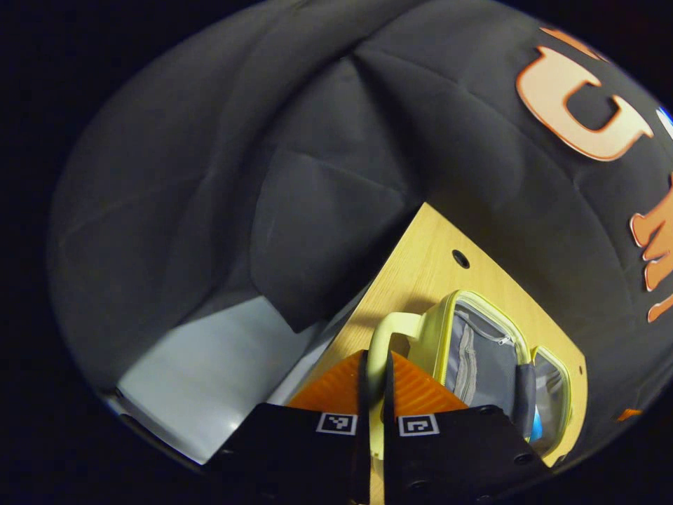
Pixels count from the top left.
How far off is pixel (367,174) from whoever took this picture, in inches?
Approximately 22 inches.
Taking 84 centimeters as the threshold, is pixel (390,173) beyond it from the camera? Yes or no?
no
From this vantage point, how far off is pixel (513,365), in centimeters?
Maybe 21 centimeters.
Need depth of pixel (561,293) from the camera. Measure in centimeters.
About 41 centimeters from the camera.
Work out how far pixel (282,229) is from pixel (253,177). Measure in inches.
I get 8 inches.
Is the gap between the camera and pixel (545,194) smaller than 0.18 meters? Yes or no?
no
